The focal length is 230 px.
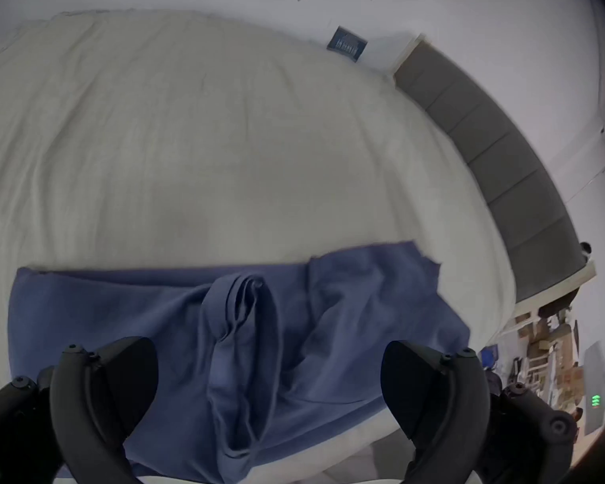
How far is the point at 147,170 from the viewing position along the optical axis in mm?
166

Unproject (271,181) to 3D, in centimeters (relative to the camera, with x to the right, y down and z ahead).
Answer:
(-3.2, -6.4, 23.4)

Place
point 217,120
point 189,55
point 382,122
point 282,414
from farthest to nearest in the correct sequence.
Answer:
point 382,122, point 189,55, point 217,120, point 282,414

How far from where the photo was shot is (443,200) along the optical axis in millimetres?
461

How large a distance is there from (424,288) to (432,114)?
2.656ft

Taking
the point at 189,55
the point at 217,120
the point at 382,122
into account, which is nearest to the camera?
the point at 217,120

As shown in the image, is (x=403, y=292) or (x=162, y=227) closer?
(x=162, y=227)

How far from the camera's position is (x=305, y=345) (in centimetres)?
18.1

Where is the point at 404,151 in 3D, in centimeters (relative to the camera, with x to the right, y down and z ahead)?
(23.3, -19.7, 45.5)

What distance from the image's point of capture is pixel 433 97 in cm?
71.8

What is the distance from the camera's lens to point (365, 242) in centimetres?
27.4

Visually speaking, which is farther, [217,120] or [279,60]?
[279,60]

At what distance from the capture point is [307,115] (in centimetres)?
32.3

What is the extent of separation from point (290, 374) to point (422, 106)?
41.14 inches

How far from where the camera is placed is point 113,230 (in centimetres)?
13.4

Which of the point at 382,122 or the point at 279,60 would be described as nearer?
the point at 279,60

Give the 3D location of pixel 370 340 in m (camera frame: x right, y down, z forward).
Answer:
(0.073, 0.102, 0.219)

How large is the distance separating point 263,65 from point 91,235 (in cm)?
41.9

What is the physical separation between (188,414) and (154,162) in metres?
0.213

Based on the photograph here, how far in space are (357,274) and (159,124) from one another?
27.0 cm

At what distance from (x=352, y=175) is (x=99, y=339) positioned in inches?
13.23

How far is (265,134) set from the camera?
258 millimetres

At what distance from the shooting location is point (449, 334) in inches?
9.82
